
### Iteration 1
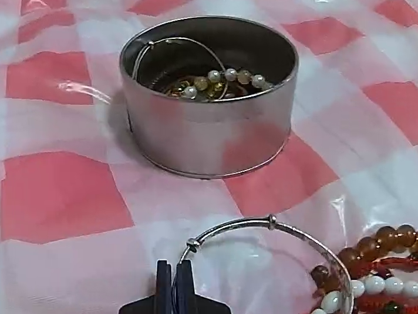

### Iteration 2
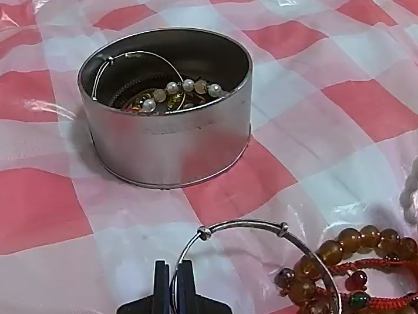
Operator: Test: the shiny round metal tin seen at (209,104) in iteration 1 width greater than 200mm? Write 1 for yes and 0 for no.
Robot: 0
